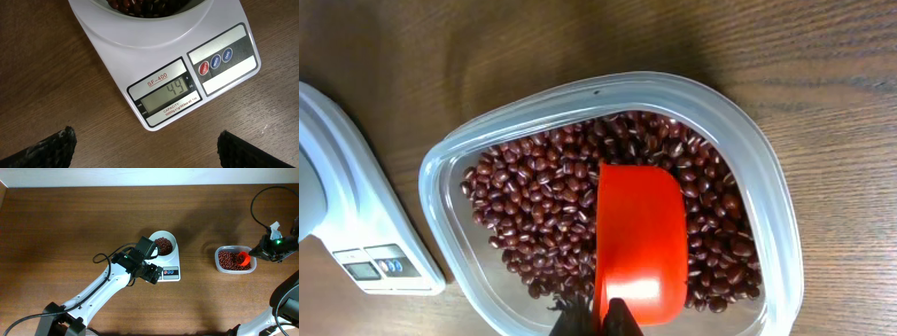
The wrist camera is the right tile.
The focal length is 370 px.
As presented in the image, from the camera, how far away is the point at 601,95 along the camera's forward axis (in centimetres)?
11.5

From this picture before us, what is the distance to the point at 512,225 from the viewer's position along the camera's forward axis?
0.196 meters

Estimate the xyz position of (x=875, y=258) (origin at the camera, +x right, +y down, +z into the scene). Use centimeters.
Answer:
(12.6, 4.1, 16.5)

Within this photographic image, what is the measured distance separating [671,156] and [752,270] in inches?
2.16

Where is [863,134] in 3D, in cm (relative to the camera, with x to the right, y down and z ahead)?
(10.8, -1.4, 15.0)

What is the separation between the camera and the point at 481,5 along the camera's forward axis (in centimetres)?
21.6

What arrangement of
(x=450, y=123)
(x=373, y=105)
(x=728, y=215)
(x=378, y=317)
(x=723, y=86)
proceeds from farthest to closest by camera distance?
1. (x=378, y=317)
2. (x=373, y=105)
3. (x=450, y=123)
4. (x=723, y=86)
5. (x=728, y=215)

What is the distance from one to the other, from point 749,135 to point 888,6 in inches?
3.28

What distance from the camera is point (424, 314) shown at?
1.334 ft

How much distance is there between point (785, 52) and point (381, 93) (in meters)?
0.281

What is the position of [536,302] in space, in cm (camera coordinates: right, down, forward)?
(-3.4, 7.6, 20.7)

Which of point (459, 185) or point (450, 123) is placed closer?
point (459, 185)

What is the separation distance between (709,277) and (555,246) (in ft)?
0.263

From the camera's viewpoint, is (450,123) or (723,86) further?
(450,123)

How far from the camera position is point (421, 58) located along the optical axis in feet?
0.841

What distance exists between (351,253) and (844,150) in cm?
43.5

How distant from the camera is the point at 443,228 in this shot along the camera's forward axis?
0.616 feet

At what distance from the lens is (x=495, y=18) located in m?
0.214

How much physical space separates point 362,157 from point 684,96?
0.297 metres

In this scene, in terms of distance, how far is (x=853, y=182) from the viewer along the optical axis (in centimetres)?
15.8

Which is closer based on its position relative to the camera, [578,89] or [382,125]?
[578,89]

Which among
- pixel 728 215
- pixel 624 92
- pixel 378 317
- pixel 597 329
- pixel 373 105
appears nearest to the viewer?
pixel 597 329

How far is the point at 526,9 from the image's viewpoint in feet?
0.666
